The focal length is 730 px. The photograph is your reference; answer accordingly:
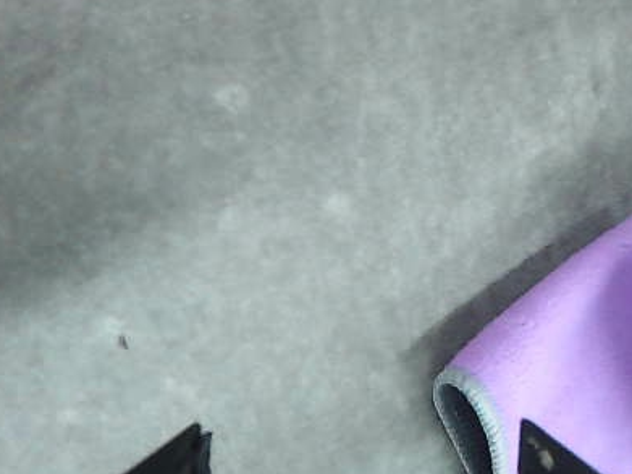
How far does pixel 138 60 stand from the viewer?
7.58 inches

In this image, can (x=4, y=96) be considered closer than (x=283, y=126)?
Yes

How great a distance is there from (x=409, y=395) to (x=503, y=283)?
0.05 m

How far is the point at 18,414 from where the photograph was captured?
181 millimetres

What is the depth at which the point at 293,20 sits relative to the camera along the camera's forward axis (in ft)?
0.70

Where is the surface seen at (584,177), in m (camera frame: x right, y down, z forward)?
(0.103, -0.023, 0.277)

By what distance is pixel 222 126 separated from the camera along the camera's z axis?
0.669 ft

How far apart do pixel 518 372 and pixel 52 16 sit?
16.7 cm

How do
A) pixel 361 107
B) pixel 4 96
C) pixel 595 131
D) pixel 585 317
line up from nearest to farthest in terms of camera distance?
pixel 4 96 → pixel 361 107 → pixel 585 317 → pixel 595 131

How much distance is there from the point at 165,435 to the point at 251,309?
0.04m

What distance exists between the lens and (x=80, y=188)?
186 millimetres

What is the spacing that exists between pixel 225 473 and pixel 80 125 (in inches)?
4.01

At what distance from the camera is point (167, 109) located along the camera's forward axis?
0.645ft

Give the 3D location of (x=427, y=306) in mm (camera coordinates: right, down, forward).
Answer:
(37, 23, 242)

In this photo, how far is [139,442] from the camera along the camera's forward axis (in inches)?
7.71

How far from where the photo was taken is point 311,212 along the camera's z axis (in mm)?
219

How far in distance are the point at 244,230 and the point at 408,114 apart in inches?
2.66

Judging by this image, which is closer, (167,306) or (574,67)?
(167,306)

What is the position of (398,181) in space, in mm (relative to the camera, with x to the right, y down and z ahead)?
(26, -18, 234)

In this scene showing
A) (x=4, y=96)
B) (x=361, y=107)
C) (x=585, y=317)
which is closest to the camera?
(x=4, y=96)

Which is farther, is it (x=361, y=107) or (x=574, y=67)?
(x=574, y=67)

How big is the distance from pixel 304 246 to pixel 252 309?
0.02 meters

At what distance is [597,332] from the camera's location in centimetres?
26.0
